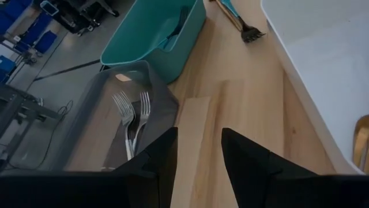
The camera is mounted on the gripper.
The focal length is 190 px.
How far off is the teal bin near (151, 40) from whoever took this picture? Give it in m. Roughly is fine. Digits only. 0.41
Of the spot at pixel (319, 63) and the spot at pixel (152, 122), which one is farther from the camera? spot at pixel (152, 122)
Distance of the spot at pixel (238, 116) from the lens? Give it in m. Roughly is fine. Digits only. 0.23
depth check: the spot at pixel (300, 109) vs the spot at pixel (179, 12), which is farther spot at pixel (179, 12)
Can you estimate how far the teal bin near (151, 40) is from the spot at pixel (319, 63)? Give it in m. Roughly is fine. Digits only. 0.32
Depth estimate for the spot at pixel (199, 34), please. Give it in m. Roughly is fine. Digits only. 0.35
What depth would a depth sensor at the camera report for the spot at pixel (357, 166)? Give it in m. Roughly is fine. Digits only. 0.15
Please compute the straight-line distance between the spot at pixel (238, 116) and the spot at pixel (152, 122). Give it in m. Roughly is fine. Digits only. 0.12
